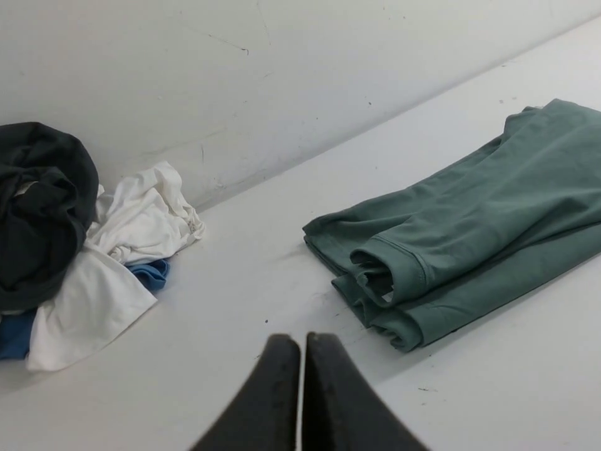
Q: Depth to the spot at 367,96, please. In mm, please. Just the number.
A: 879
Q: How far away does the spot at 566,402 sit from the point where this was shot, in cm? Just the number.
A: 36.3
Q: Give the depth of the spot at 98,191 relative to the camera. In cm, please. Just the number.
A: 68.9
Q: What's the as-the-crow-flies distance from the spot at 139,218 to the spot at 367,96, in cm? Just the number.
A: 40.5
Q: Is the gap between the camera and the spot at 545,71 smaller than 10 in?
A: Nope
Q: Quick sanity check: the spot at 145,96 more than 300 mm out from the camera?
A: Yep
